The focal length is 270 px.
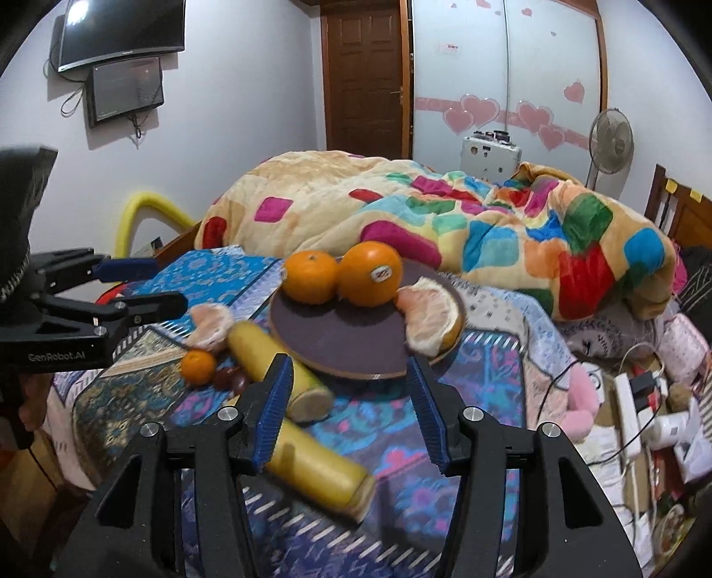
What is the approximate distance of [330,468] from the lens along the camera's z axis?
0.433 ft

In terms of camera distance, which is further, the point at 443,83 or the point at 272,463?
the point at 443,83

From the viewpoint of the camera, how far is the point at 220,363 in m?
0.23

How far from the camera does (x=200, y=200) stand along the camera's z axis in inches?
55.12

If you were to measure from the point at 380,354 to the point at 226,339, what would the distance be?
138 millimetres

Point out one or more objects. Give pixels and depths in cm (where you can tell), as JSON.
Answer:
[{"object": "dark red fruit", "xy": [228, 378], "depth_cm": 20.9}, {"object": "peeled pomelo segment", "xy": [429, 315], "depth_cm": 23.5}, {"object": "dark round plate", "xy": [337, 343], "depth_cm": 24.7}, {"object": "yellow foam tube", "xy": [147, 204], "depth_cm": 103.7}, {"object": "power strip", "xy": [628, 413]}, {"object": "small mandarin", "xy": [198, 366], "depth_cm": 20.4}]

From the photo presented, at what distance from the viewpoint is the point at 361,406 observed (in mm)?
200

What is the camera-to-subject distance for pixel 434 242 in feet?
1.62

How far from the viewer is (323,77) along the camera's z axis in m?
2.11

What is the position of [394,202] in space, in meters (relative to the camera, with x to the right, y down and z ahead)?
(0.099, -0.198, 0.563)

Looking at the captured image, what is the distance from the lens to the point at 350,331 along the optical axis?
0.26 meters

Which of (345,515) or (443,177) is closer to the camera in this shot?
(345,515)

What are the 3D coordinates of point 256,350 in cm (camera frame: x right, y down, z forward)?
(-7.2, 4.4, 20.6)

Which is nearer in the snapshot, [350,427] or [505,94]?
[350,427]

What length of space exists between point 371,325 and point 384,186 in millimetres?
597

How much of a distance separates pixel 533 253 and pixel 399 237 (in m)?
0.28

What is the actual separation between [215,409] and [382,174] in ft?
2.78

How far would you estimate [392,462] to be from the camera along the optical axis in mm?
161
